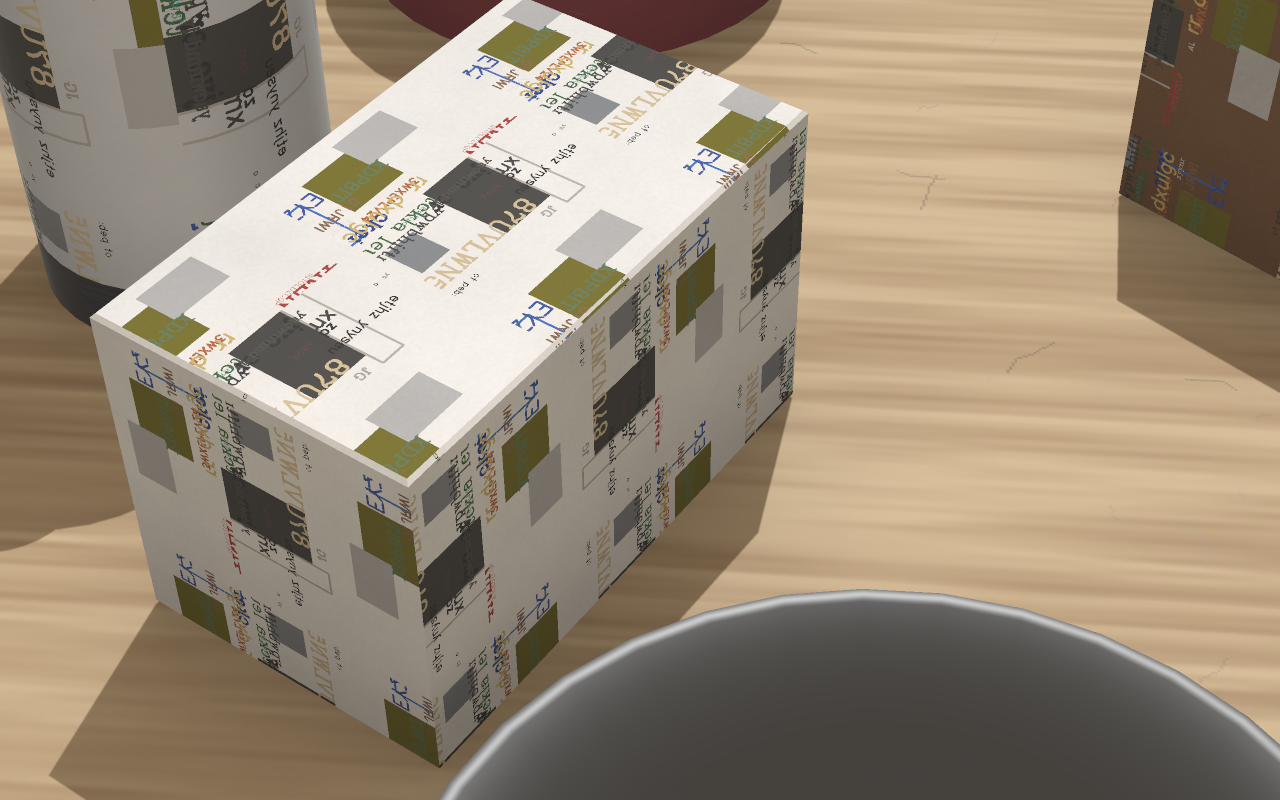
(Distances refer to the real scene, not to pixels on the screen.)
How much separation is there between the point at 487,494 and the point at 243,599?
61 millimetres

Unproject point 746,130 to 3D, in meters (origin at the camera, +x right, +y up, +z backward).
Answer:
(0.019, 0.049, -0.415)

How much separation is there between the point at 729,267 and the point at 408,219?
6.1 cm

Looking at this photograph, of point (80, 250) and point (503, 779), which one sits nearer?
point (503, 779)

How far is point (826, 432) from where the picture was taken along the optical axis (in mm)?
463

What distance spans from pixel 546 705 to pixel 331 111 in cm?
20.6

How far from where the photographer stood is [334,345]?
37.4cm

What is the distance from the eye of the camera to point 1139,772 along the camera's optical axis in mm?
384

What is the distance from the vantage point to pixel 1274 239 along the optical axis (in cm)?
49.0

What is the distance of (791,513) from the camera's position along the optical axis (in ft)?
1.47

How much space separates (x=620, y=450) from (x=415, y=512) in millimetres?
63

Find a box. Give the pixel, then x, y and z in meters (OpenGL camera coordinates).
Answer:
(460, 364), at (-0.029, 0.006, -0.370)

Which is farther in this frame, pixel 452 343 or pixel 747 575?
pixel 747 575

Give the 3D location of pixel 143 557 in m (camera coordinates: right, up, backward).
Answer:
(-0.096, -0.031, -0.439)

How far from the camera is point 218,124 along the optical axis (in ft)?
1.47

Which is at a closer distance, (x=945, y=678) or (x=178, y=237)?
(x=945, y=678)

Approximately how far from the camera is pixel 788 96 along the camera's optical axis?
54.5cm

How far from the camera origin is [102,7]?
1.389ft
